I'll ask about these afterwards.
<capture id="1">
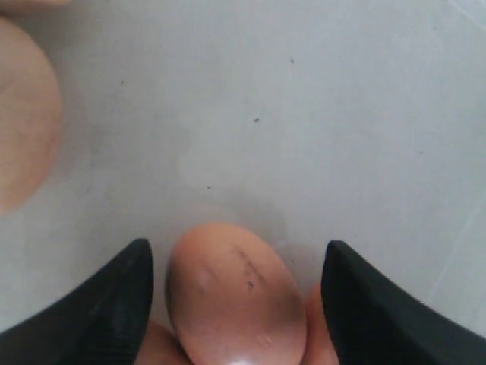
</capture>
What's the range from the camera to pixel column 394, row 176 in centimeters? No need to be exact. 18
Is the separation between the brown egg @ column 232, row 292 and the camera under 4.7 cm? no
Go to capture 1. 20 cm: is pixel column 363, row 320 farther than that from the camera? no
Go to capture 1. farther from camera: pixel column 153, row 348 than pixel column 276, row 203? no
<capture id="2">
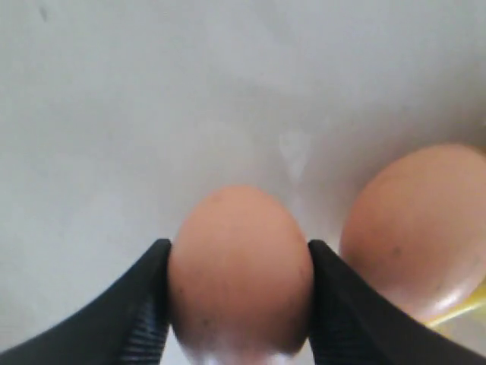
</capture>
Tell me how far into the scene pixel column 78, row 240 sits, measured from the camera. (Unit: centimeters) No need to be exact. 14
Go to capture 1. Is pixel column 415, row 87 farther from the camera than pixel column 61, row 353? yes
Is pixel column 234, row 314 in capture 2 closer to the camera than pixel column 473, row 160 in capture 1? yes
